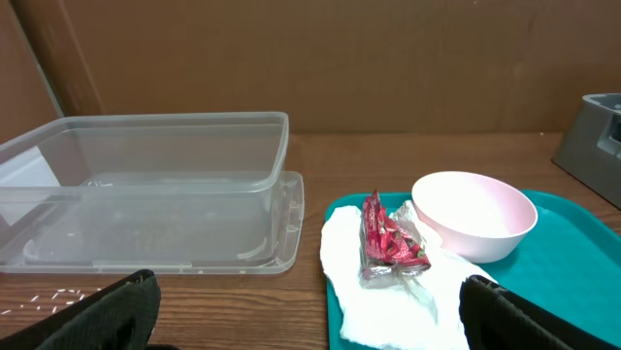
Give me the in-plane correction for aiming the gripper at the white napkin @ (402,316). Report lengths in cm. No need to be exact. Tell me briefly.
Correction is 7 cm to the right and 14 cm down.
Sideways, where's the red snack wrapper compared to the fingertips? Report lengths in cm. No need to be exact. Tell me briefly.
8 cm to the right, approximately.
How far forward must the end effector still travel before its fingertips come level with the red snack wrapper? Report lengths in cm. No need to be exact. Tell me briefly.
It's 16 cm.
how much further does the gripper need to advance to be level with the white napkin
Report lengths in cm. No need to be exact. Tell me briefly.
About 11 cm along the axis.
